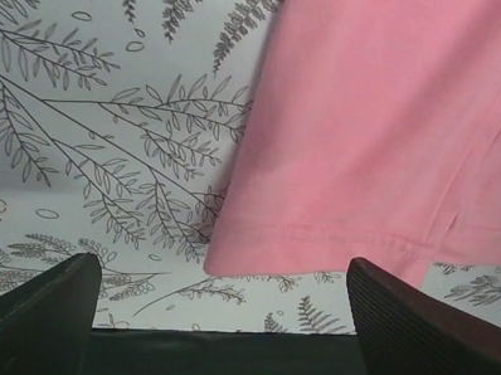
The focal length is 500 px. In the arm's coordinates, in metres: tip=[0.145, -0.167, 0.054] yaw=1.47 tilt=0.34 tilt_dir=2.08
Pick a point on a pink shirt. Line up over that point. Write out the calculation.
Pink shirt: at (443, 112)
Spot straight below the gripper: (187, 184)
Gap right in the picture ≈ 0.101 m
Gap up in the picture ≈ 0.016 m
Picture right, in the arm's axes = (cos(yaw), sin(yaw)) = (cos(1.47), sin(1.47)) = (0.101, 0.995)
Picture up, in the arm's axes = (-sin(yaw), cos(yaw)) = (-0.995, 0.101)
Move = gap right × picture right + gap up × picture up = 0.101 × (0.101, 0.995) + 0.016 × (-0.995, 0.101) = (-0.006, 0.102) m
Goal = tip + move = (0.145, -0.167) + (-0.006, 0.102) = (0.139, -0.065) m
Length of the move = √((-0.006)² + 0.102²) = 0.102 m
Lined up before the move (within 0.02 m)? 0.102 ≥ 0.02, so no
